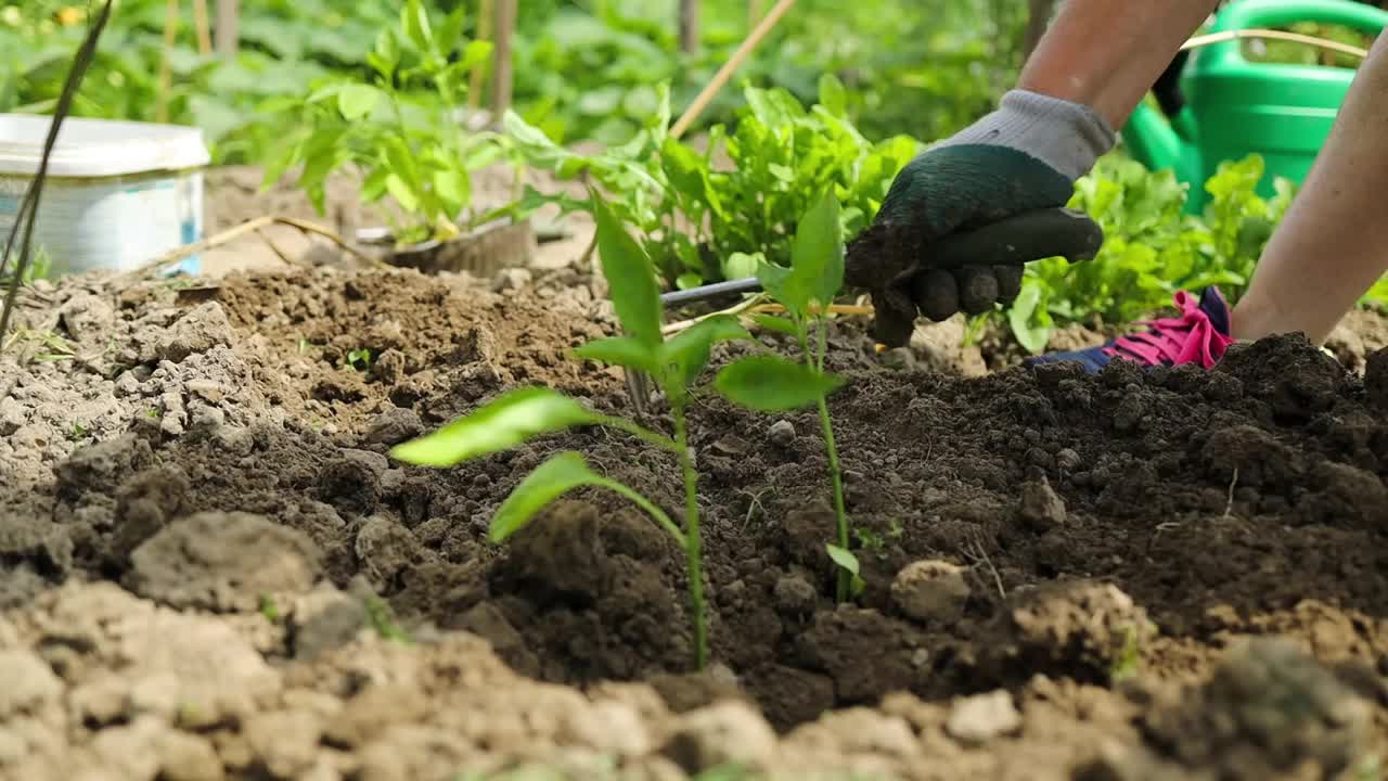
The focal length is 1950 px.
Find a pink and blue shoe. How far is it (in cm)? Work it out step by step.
Pixel: (1166, 337)
Edges: (1027, 363), (1228, 321)
Apparent span = sqrt((1228 - 1027)^2 + (363 - 321)^2) = 205 px
True span ≈ 12.6 cm
Distance from the camera = focal length * true span / apparent span = 1950 * 12.6 / 205 = 119.9 cm
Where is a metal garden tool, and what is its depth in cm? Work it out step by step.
Pixel: (946, 258)
Edges: (625, 371), (1100, 230)
Apparent span = sqrt((1100 - 625)^2 + (371 - 230)^2) = 495 px
True span ≈ 27.2 cm
Distance from the camera = focal length * true span / apparent span = 1950 * 27.2 / 495 = 107.2 cm
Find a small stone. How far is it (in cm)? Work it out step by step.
Pixel: (223, 562)
Edges: (130, 568), (321, 557)
Apparent span = sqrt((321 - 130)^2 + (568 - 557)^2) = 191 px
True span ≈ 8.2 cm
Distance from the camera = focal length * true span / apparent span = 1950 * 8.2 / 191 = 83.7 cm
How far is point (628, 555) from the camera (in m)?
0.894
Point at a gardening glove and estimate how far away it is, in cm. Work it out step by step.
Pixel: (969, 202)
Edges: (875, 302), (1080, 104)
Apparent span = sqrt((1080 - 875)^2 + (302 - 104)^2) = 285 px
True span ≈ 15.7 cm
Distance from the camera = focal length * true span / apparent span = 1950 * 15.7 / 285 = 107.4 cm
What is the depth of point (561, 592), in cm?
85.8
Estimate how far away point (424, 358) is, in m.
1.178
